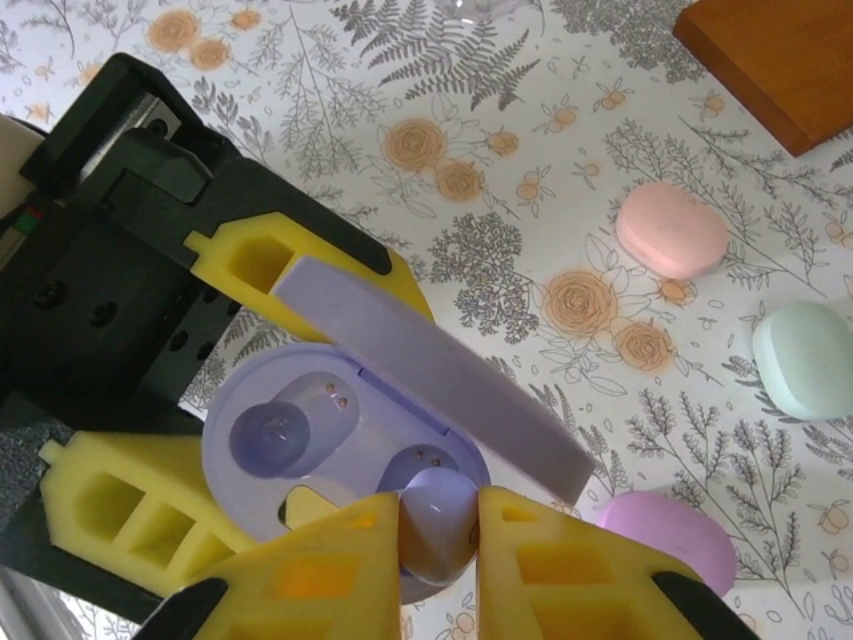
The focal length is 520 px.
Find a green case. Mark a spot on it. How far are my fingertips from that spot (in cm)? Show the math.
Where the fingertips would meet: at (436, 517), depth ≈ 9.3 cm
Green case: at (807, 358), depth ≈ 25.1 cm
Ahead = object depth − fingertip depth = 25.1 − 9.3 = 15.8 cm
Right of the fingertips ≈ 18.2 cm
Down from the fingertips ≈ -1.7 cm
Total distance = √(ahead² + right² + down²) = √(15.8² + 18.2² + (-1.7)²) = 24.2 cm
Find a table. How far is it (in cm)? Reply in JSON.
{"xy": [533, 134], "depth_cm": 33.4}
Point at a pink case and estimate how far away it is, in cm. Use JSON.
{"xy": [671, 227], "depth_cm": 27.9}
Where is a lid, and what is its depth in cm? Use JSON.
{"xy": [427, 354], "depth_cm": 6.8}
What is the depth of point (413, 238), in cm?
31.8
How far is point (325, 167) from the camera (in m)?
0.339
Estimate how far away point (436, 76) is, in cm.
35.5
